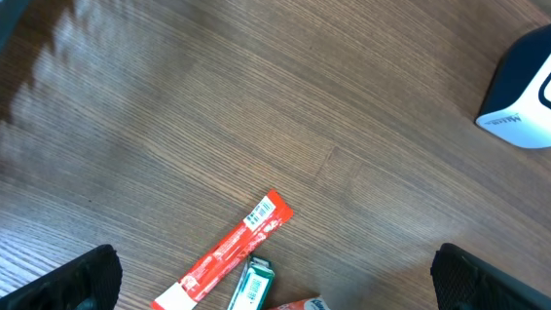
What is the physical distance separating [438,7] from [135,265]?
421 mm

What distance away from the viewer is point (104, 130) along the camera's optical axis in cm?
28.6

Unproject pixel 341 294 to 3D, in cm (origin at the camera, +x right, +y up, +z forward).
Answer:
(7.0, -14.9, 33.8)

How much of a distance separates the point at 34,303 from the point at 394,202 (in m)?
0.34

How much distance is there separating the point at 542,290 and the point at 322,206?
1.043ft

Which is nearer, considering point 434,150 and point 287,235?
point 287,235

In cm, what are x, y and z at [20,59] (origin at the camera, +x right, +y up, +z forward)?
(-22.0, 8.2, 27.1)

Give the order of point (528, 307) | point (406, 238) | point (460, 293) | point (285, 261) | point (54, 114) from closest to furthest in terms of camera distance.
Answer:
point (528, 307) < point (460, 293) < point (54, 114) < point (285, 261) < point (406, 238)

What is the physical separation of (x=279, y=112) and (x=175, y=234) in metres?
0.15

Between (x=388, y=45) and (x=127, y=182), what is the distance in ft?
0.99

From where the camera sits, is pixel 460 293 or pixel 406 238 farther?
pixel 406 238

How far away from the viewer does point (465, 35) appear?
0.36 metres

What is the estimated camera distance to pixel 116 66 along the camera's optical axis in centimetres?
28.7

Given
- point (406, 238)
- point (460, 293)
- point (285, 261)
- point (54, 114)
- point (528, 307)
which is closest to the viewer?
point (528, 307)

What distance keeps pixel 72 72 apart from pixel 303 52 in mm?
216

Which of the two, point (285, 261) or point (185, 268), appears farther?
point (285, 261)

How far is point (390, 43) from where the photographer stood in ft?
1.12

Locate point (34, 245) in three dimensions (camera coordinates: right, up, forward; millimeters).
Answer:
(-211, -79, 277)

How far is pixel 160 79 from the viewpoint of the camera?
0.29 m

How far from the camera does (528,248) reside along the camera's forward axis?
1.275 ft

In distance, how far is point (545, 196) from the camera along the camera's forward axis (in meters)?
0.39

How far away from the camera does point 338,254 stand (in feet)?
1.10

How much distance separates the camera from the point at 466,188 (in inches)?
14.48
